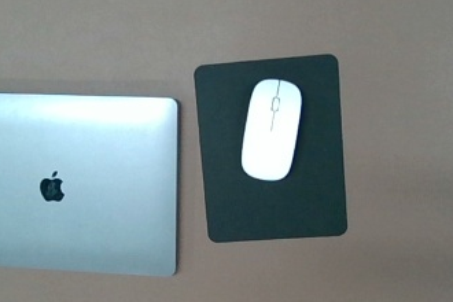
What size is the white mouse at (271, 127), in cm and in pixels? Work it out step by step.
Real size ≈ 11.3 cm
Opposite edges: (263, 180), (279, 80)
Size in the image = √((279 - 263)² + (180 - 80)²) = 101 px
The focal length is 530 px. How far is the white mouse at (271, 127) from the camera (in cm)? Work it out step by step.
Distance from the camera = focal length · real size / size in the image = 530 · 11.3 / 101 = 59.3 cm
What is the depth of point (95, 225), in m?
0.64
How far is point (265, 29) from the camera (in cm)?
59.9
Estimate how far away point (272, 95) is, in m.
0.59
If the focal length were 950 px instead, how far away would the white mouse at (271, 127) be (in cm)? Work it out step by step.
Distance from the camera = focal length · real size / size in the image = 950 · 11.3 / 101 = 106.3 cm
